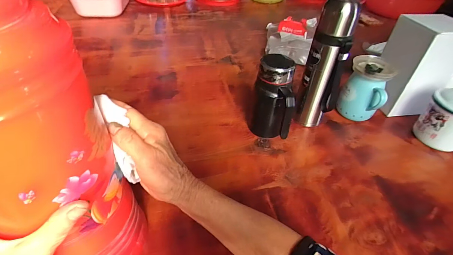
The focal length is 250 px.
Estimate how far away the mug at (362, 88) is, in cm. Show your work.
Endpoints: (378, 56), (352, 120)
Actual size ≈ 15.3 cm
Apparent size = sqrt((378 - 352)^2 + (120 - 56)^2) = 69 px
Depth = focal length * actual size / apparent size = 250 * 15.3 / 69 = 55.4 cm
